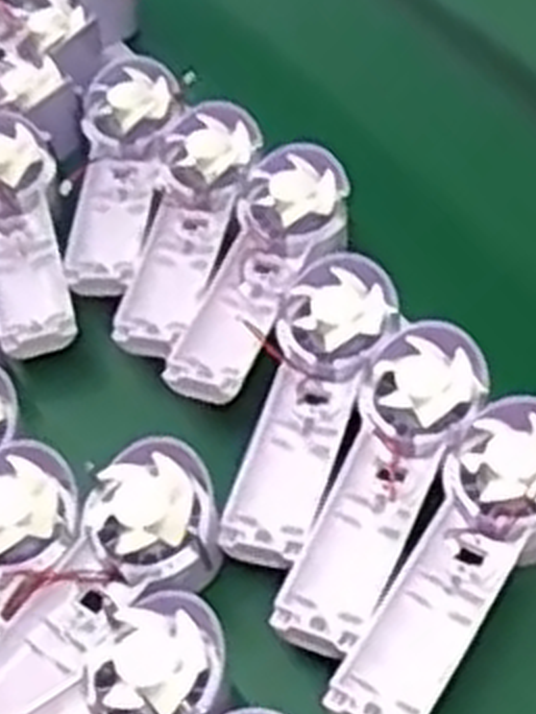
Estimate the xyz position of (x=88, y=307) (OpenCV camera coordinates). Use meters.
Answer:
(-0.098, -0.026, 0.702)

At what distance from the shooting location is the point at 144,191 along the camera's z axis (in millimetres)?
760

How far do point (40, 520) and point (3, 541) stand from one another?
0.019 meters

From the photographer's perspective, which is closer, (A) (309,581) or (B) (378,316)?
(A) (309,581)

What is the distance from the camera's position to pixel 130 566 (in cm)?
57.8

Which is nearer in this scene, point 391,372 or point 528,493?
point 528,493

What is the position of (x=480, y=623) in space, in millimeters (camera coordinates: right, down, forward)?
(94, 117, 556)

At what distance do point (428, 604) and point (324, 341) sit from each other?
15.5 cm

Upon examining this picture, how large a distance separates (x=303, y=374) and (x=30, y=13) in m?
0.366

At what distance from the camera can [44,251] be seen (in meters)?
0.732

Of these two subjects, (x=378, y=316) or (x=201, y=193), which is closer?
(x=378, y=316)

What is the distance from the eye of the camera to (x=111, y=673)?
53.8 cm

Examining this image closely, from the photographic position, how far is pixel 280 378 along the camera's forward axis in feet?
2.138

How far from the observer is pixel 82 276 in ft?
2.344

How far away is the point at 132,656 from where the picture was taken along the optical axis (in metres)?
0.532

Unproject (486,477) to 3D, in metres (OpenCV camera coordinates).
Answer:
(0.102, 0.056, 0.590)

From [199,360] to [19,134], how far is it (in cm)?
20.1

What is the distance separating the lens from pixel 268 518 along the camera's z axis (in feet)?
1.963

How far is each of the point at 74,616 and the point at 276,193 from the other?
278mm

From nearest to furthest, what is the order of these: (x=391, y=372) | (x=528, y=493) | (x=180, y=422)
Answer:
(x=528, y=493)
(x=391, y=372)
(x=180, y=422)

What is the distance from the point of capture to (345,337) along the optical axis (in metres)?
0.656

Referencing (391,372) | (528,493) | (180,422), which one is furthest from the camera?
(180,422)

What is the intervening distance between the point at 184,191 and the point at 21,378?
14.8cm
